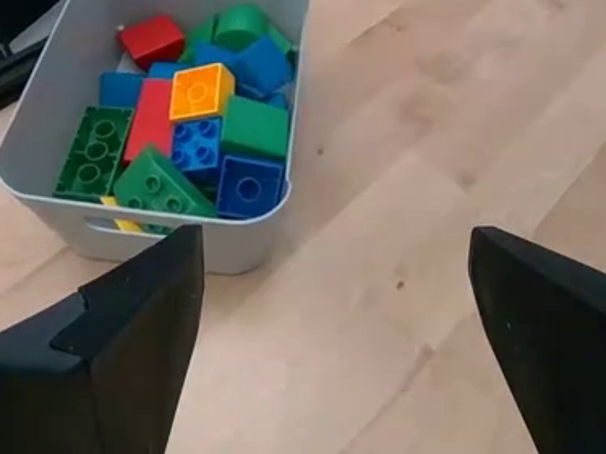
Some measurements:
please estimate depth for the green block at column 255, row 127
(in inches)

The green block at column 255, row 127 sits about 12in away.

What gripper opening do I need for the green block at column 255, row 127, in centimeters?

That'd be about 4cm.

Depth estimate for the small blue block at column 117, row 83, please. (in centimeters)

It's roughly 35cm from the lens.

